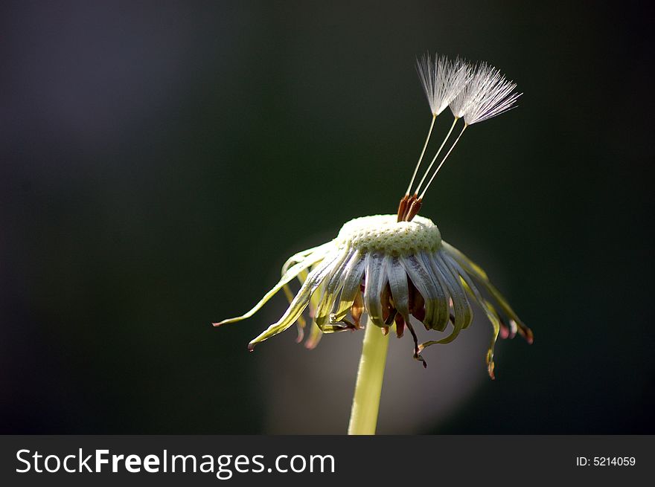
Prompt: Judging by the image, how wide do you think the green stem is (millimetres)? Number only.
Response: 3

Prompt: Range to the green stem (millimetres)? Number only.
Response: 123

